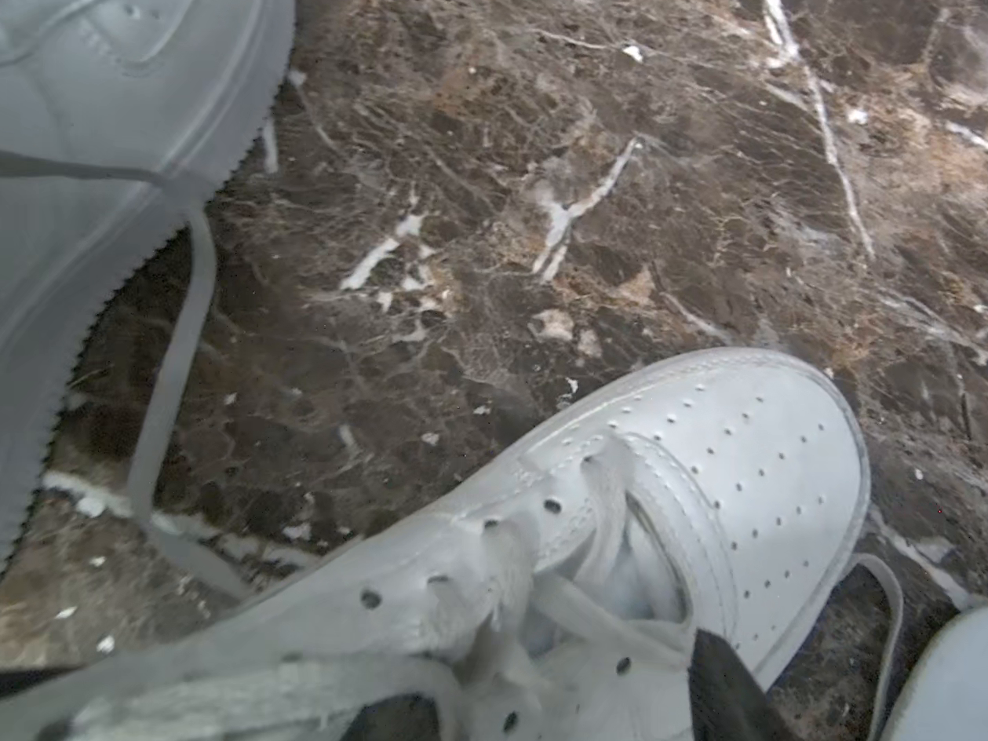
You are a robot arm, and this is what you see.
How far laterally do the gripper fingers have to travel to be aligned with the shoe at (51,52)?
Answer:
Something like 0.134 m left.
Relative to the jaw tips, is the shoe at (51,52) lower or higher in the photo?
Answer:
The shoe at (51,52) is higher in the photo.
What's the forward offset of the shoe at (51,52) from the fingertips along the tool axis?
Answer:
The shoe at (51,52) is 0.094 m ahead.
